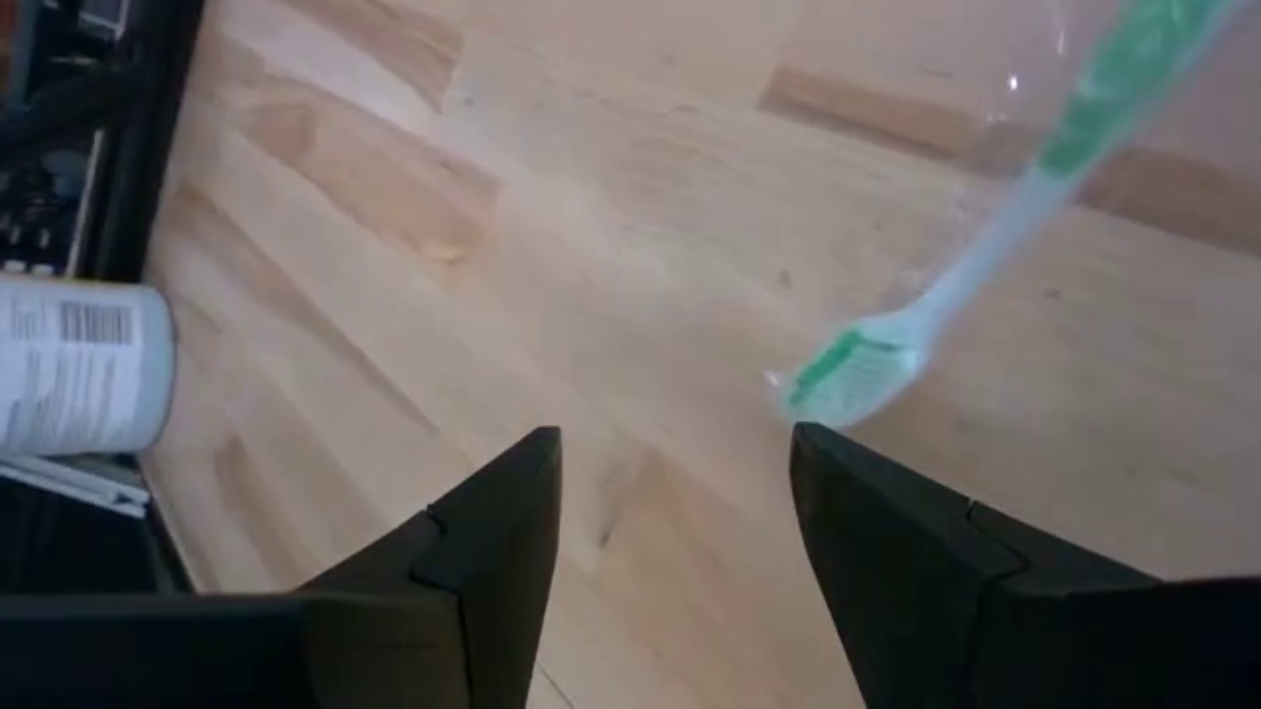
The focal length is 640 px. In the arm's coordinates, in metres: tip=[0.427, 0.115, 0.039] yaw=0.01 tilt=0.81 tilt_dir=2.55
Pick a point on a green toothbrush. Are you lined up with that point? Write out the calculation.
Green toothbrush: at (869, 365)
Where the gripper would land if lowered vertically: (804, 443)
Gap right in the image ≈ 0.014 m
Gap up in the image ≈ 0.017 m
Image right, in the arm's axes = (cos(yaw), sin(yaw)) = (cos(0.01), sin(0.01)) = (1.000, 0.010)
Image up, in the arm's axes = (-sin(yaw), cos(yaw)) = (-0.010, 1.000)
Move = gap right × image right + gap up × image up = 0.014 × (1.000, 0.010) + 0.017 × (-0.010, 1.000) = (0.014, 0.017) m
New position = tip + move = (0.427, 0.115) + (0.014, 0.017) = (0.441, 0.132) m
Length of the move = √(0.014² + 0.017²) = 0.022 m
Lined up (within 0.02 m)? 0.022 ≥ 0.02, so no
